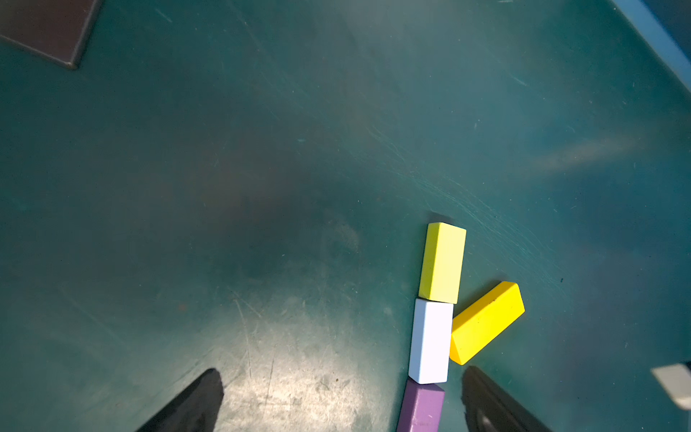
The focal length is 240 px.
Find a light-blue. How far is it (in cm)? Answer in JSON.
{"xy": [430, 341], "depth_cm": 19.0}
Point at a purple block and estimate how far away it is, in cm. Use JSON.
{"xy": [420, 407], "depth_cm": 18.6}
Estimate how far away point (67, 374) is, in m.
0.123
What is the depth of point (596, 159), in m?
0.304
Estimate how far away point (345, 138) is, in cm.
18.1
